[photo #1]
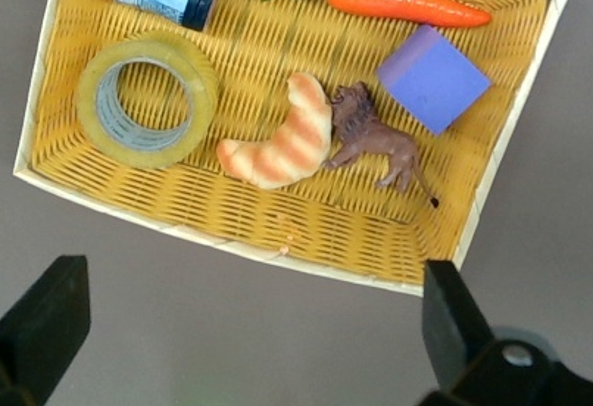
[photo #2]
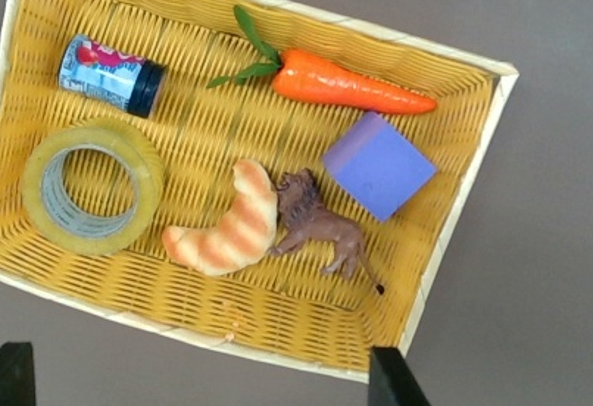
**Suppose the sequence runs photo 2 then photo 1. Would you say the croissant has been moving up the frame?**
Yes.

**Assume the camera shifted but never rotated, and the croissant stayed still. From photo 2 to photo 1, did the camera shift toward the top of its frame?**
No.

